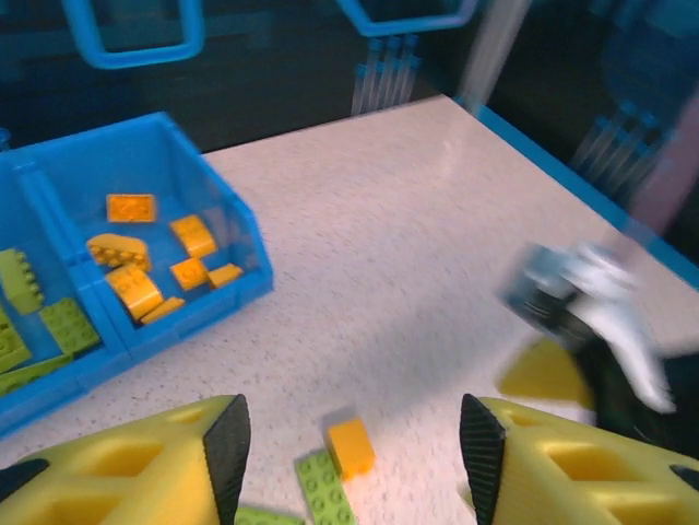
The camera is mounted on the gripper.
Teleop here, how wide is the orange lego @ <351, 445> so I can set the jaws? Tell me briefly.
The width across the orange lego @ <351, 445> works out to 35 millimetres.
